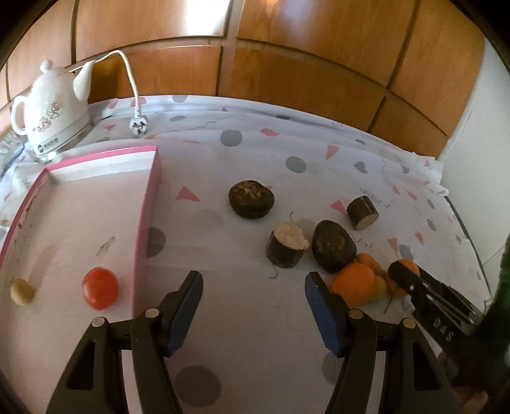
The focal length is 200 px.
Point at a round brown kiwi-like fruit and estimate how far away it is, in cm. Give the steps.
Position in the image: (252, 200)
Edge pixels: (231, 187), (268, 211)
Apparent size = √((268 − 231)² + (211 − 187)²) = 44 px
Physical size ≈ 4.3 cm
Distance = focal length × physical size ÷ apparent size = 200 × 4.3 ÷ 44 = 19.5 cm
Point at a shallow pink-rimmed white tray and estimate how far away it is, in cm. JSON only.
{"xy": [103, 197], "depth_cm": 16.4}
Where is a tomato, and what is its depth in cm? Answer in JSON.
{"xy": [99, 285], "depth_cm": 9.3}
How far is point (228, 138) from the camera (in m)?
0.256
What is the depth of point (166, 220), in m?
0.166
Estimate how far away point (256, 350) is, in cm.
11.4
